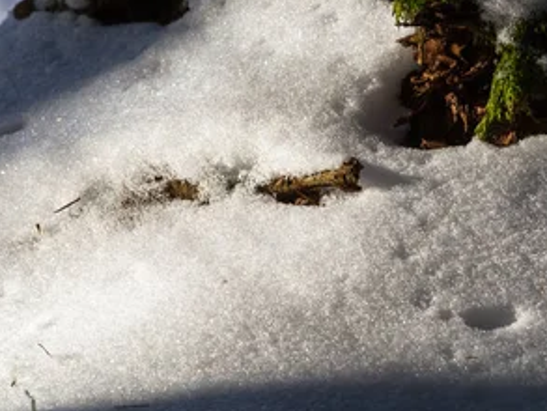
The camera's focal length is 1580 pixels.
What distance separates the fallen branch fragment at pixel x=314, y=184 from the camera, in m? 1.059 meters, roughly.
